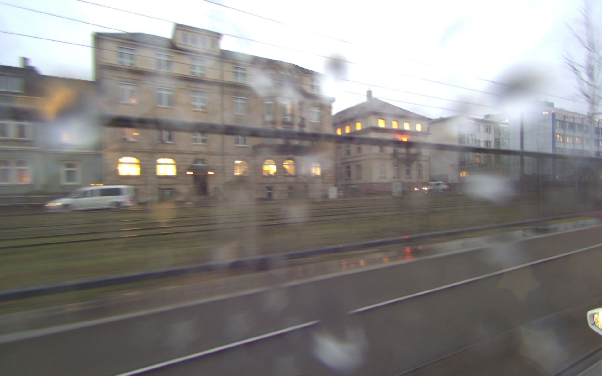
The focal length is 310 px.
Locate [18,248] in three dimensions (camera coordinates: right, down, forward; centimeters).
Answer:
(-503, 98, 545)

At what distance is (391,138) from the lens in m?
50.2

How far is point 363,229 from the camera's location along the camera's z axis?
607 cm

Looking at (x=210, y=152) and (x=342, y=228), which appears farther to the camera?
(x=210, y=152)

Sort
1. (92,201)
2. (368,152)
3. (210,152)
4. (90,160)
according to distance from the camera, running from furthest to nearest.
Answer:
(368,152) > (210,152) > (90,160) > (92,201)

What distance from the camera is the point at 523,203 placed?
3.96m

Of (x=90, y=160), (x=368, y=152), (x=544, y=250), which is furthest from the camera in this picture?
(x=368, y=152)

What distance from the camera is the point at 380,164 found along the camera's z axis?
49315mm

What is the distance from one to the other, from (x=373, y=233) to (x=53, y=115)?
35.0 metres

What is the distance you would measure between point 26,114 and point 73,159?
499 centimetres

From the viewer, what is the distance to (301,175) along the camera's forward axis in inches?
1563

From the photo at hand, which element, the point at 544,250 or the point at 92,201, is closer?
the point at 544,250

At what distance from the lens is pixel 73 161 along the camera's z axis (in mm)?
29925

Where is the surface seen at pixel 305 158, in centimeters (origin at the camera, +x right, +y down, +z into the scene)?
(35, -413, 4114)

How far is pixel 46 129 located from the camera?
1135 inches

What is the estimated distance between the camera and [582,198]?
480 centimetres

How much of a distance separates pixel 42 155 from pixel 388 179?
142 feet

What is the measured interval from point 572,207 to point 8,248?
942cm

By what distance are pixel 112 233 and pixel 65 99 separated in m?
30.3

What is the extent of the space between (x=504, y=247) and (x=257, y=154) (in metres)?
2.85

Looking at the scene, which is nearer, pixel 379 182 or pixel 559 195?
pixel 559 195

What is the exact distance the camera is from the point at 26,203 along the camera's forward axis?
25291mm

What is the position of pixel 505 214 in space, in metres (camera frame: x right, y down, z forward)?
(2.44, 0.28, 3.73)
